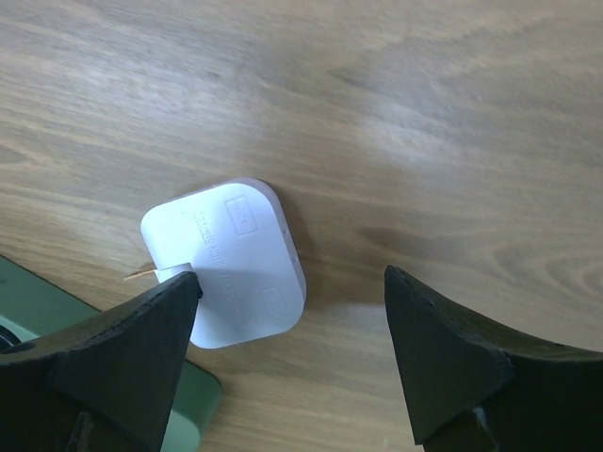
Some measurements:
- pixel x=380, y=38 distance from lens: 13.6 centimeters.
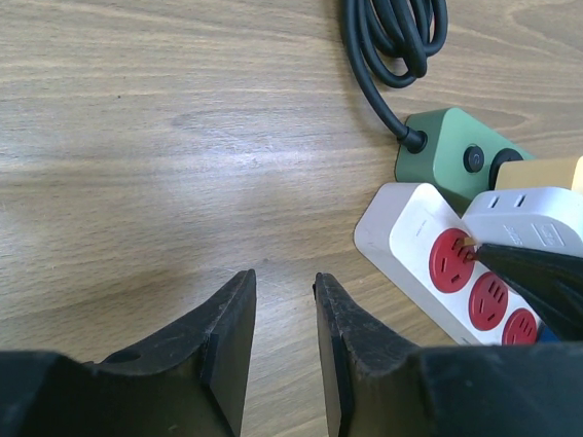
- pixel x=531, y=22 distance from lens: 29.8 centimeters.
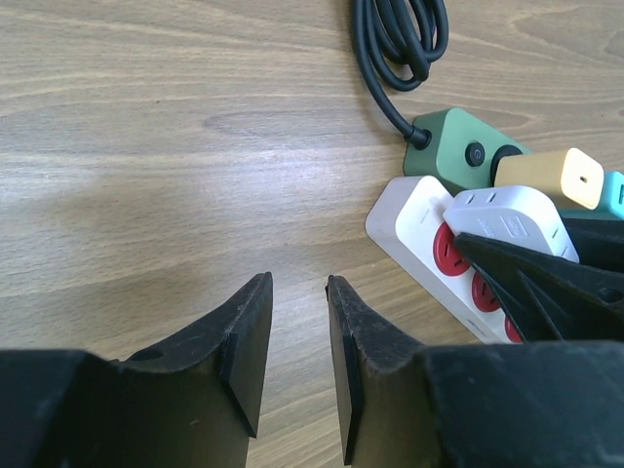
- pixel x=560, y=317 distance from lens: 18.8 centimeters.
